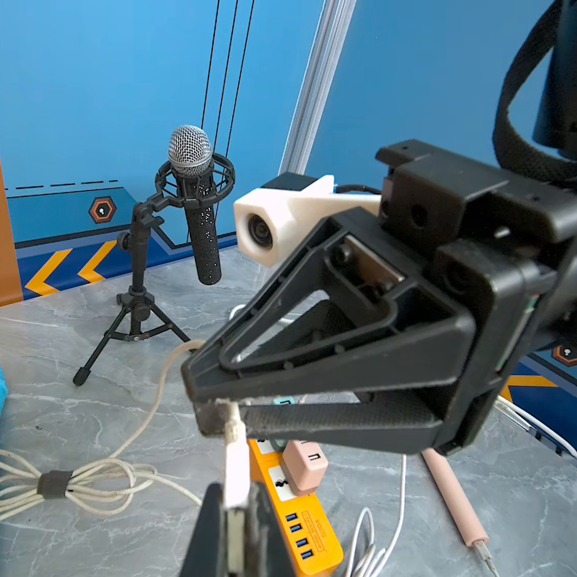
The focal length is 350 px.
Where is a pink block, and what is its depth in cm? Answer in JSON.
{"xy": [306, 463], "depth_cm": 33.9}
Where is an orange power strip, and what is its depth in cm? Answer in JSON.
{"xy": [309, 536], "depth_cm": 33.4}
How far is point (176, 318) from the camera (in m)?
0.574
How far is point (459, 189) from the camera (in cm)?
9.5
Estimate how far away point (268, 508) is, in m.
0.082
